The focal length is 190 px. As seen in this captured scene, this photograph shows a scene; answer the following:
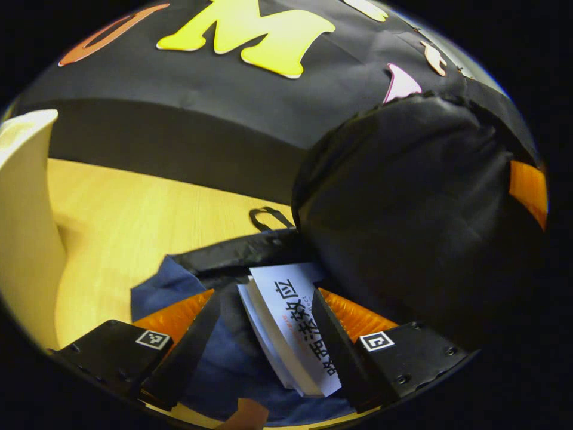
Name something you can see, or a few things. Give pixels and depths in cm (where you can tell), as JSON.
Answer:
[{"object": "white bookshelf", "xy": [16, 197]}, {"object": "blue schoolbag", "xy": [166, 291]}, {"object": "wooden table", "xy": [129, 209], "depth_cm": 26.1}, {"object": "white book", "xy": [288, 316], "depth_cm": 14.0}]

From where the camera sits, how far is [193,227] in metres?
0.314

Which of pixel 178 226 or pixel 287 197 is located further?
pixel 287 197

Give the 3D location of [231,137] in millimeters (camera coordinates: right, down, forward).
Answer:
(-113, -188, 365)

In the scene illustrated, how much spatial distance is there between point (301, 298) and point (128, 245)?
250 millimetres

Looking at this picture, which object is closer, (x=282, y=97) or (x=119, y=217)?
(x=119, y=217)

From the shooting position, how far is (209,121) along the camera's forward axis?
323mm

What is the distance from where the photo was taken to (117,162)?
28.3cm

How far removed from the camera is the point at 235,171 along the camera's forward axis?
0.425 metres

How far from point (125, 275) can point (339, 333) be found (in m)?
0.246

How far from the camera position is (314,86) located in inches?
13.91

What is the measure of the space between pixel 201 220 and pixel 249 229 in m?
0.099

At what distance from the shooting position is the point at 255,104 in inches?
13.55

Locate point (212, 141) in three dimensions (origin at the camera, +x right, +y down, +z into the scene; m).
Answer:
(-0.154, -0.177, 0.356)

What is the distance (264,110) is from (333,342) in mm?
446

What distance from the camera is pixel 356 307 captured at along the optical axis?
0.108m

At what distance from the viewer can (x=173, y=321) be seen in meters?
0.079

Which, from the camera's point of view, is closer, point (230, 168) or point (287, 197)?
point (230, 168)
